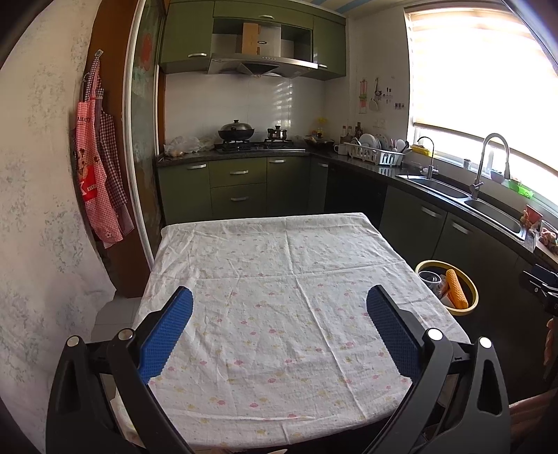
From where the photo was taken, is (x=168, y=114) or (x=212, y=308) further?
(x=168, y=114)

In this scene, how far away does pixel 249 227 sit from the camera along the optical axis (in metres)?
0.59

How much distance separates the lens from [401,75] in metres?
1.18

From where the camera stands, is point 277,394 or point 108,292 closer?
point 277,394

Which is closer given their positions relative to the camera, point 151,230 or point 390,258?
point 390,258

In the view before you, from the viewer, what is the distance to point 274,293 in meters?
0.39

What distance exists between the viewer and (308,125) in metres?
2.16

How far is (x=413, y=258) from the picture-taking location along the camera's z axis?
3.113 ft

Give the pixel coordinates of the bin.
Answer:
[473, 302]

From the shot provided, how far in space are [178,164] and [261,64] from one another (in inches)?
43.86

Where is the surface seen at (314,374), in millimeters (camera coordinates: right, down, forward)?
(51, 196, 241)

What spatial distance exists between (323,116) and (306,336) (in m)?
2.40

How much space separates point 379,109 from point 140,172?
6.284 feet

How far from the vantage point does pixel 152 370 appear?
61 millimetres

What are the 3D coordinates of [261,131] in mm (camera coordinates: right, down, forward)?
(-156, -1008, 2018)

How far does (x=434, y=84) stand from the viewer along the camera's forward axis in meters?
0.99

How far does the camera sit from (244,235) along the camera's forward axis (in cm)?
57.4

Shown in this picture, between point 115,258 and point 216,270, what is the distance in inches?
40.37

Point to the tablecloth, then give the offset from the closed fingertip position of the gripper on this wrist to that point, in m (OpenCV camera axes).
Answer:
(279, 279), offset (0.005, 0.065, 0.294)
